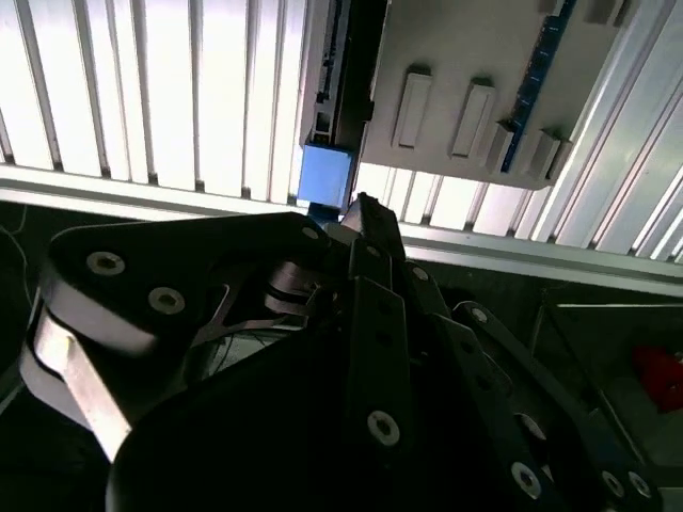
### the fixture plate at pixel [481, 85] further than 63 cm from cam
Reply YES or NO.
NO

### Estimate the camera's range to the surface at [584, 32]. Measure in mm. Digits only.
283

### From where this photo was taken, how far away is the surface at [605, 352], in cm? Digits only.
139.0

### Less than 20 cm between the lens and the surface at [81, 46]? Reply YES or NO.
NO

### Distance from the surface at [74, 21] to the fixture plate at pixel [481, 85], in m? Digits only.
0.290

